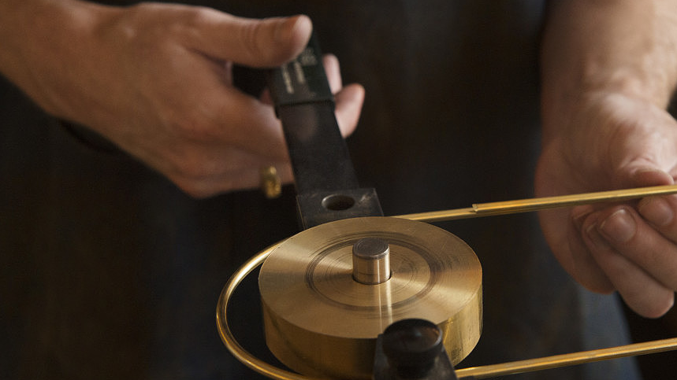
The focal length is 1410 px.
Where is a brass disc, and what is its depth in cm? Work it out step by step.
Location: (358, 309)
Edge pixels: (264, 311), (479, 274)
Apparent span = √((479 − 264)² + (311 − 274)²) = 218 px
Real span ≈ 8.2 cm
Depth = focal length × real span / apparent span = 1410 × 8.2 / 218 = 53.0 cm
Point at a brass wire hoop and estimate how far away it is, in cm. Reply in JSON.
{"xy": [640, 345], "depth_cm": 55.5}
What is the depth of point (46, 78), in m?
0.826
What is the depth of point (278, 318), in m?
0.518
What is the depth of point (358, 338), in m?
0.510
